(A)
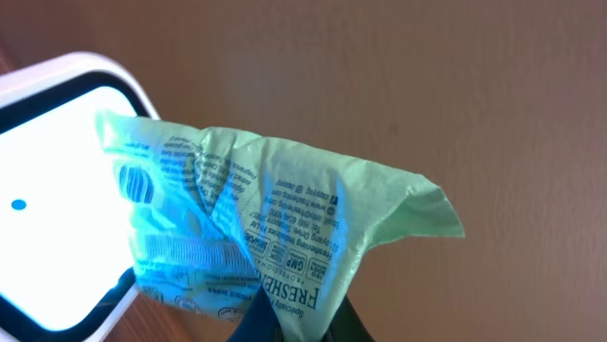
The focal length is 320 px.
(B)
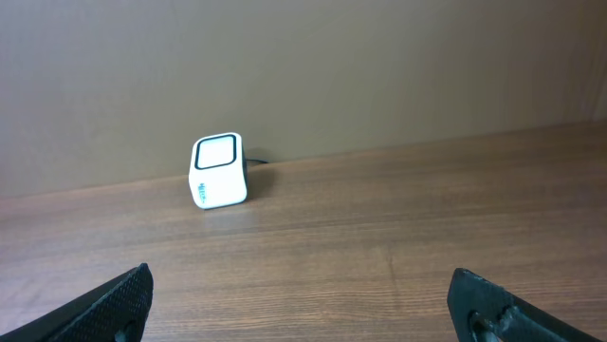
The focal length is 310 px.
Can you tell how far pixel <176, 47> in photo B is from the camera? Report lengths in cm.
around 54.8 cm
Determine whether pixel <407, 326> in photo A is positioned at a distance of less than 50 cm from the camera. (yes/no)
yes
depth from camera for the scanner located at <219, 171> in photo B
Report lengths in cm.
around 49.9 cm
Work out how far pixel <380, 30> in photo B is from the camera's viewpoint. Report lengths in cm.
around 52.6 cm
